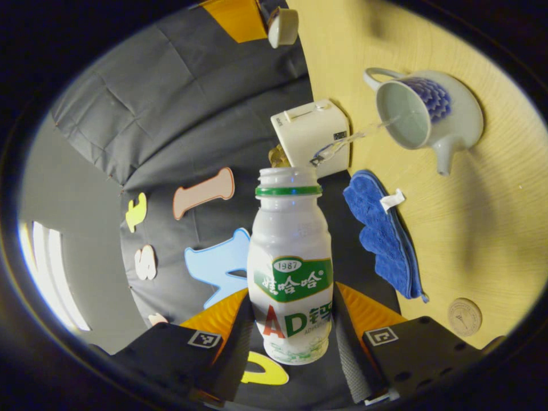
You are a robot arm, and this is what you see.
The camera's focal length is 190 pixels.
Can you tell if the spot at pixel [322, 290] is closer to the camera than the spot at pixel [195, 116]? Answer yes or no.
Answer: yes
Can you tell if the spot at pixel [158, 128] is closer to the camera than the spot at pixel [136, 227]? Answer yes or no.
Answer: yes
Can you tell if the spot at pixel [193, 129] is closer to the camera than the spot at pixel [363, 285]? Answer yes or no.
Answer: no
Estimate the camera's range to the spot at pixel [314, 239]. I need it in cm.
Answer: about 9.7 centimeters
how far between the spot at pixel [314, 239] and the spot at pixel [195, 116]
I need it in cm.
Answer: about 83.3 centimeters
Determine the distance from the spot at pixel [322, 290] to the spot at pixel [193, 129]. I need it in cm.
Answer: about 89.5 centimeters
